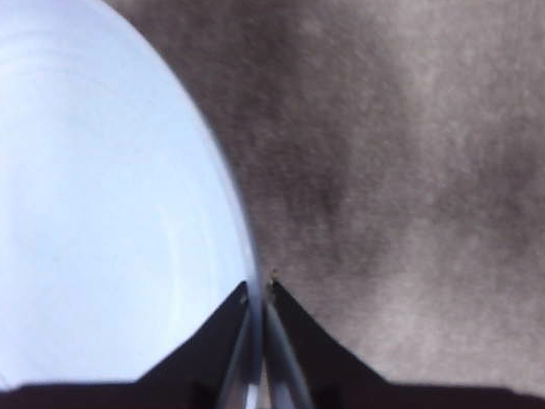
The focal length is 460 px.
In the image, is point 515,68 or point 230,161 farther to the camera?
point 230,161

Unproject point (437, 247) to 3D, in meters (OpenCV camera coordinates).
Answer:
(0.058, 0.015, 0.166)

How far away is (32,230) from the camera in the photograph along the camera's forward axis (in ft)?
0.600

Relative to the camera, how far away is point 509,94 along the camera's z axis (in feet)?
0.509

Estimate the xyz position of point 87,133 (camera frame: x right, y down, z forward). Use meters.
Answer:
(-0.067, -0.026, 0.166)

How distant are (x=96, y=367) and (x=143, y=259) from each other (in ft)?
0.166

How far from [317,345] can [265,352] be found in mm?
32

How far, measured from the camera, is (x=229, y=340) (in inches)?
3.72

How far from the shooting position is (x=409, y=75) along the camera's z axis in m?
0.171

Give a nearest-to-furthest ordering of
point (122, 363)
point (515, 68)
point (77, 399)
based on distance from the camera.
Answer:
point (77, 399)
point (515, 68)
point (122, 363)

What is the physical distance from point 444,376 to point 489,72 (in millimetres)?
105

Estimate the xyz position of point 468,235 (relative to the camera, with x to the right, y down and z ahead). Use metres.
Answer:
(0.067, 0.011, 0.161)

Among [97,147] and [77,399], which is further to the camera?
[97,147]

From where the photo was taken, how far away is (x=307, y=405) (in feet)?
0.255

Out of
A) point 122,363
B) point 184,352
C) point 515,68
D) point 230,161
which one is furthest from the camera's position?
point 230,161

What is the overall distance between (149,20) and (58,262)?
129 mm

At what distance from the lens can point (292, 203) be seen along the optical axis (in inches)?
7.65

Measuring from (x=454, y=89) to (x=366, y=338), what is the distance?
0.096 m

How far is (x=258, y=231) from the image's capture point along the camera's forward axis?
0.203 m

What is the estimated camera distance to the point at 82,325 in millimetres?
180

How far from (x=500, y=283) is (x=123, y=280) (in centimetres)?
13.1

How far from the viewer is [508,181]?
0.155 meters

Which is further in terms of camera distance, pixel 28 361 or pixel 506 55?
pixel 28 361
